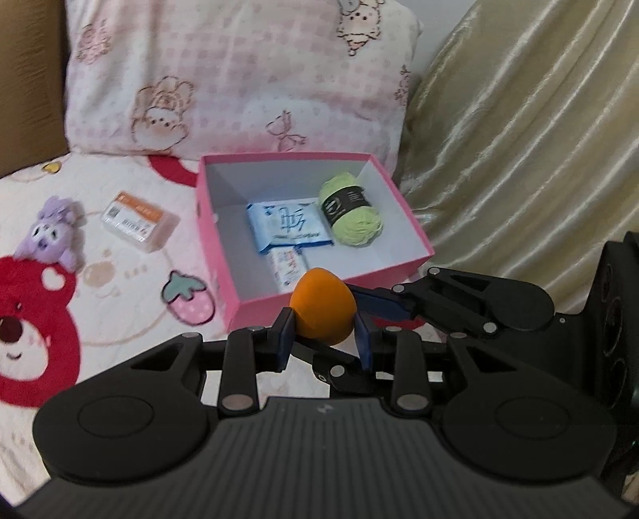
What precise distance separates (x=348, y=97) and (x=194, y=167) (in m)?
0.291

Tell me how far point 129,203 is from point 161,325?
17.3cm

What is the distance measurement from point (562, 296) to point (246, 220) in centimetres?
69.9

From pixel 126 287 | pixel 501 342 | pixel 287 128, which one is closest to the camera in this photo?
pixel 501 342

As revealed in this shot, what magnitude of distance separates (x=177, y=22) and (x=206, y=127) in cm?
18.5

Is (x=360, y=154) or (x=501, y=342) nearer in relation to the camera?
(x=501, y=342)

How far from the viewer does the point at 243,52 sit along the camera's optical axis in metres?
0.375

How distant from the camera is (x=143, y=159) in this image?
0.423 m

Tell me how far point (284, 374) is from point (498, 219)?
594 mm

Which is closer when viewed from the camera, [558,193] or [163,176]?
[163,176]

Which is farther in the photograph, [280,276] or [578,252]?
[578,252]

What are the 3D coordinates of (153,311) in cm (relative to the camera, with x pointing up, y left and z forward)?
(-8.2, 20.9, 32.1)

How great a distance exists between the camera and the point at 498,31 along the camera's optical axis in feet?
1.723

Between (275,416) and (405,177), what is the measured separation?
0.920 m

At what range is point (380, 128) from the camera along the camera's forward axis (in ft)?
1.753

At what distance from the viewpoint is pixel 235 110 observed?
1.415ft

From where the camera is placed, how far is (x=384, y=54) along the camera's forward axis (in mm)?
444

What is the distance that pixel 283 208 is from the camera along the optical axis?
452mm

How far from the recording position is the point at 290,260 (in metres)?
0.413

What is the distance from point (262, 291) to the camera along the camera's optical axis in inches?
15.41

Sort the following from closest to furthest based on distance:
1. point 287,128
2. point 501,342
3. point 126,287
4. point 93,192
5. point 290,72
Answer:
point 501,342
point 126,287
point 93,192
point 290,72
point 287,128

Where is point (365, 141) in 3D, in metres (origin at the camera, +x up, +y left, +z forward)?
(0.193, -0.079, 0.527)

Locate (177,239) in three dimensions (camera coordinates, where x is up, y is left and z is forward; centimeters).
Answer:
(0.9, 20.4, 38.5)
